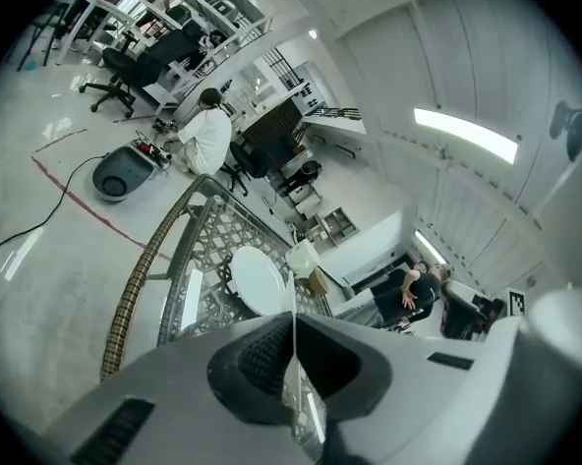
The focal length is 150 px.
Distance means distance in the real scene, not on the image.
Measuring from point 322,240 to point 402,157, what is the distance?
2.418 meters

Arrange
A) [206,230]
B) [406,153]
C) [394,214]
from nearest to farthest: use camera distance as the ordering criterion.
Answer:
[206,230] → [406,153] → [394,214]

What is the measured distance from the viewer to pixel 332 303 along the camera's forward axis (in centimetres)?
306.1

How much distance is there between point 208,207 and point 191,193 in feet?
0.169

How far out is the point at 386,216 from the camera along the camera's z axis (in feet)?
9.680

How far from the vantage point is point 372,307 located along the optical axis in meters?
1.211

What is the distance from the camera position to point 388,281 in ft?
5.667

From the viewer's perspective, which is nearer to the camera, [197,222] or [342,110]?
[197,222]

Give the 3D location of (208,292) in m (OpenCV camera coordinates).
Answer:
(-0.127, 0.092, 0.202)

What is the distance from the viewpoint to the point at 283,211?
11.444 ft

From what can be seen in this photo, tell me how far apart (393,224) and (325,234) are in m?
1.723

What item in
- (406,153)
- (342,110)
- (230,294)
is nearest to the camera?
(230,294)

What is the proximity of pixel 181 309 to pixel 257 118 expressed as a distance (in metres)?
4.742

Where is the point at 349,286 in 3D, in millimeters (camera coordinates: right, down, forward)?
(2079, 1908, 4864)

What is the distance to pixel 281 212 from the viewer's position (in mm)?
3491

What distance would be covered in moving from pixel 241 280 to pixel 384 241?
415.8cm

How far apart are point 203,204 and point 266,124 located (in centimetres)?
610.8

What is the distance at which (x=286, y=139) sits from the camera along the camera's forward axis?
6.720ft

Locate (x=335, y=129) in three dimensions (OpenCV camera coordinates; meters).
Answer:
(1.339, -3.128, 3.908)

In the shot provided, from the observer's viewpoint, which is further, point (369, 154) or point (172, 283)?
point (369, 154)

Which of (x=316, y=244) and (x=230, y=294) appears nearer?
(x=230, y=294)

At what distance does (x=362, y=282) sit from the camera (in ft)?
15.693

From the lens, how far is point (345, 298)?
4.423 m
